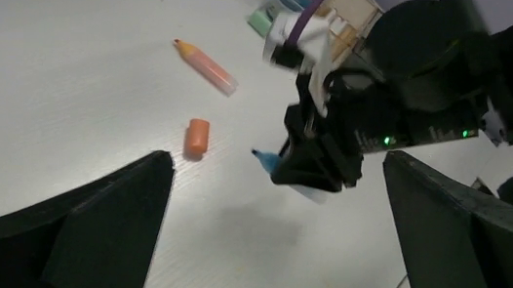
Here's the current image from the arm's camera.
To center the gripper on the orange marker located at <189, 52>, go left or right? Confirmed: left.
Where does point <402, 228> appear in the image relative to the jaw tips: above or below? Point <402, 228> appears below the jaw tips in the image.
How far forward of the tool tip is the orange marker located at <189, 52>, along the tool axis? Approx. 30.0 centimeters.
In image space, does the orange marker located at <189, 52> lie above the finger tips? Yes.
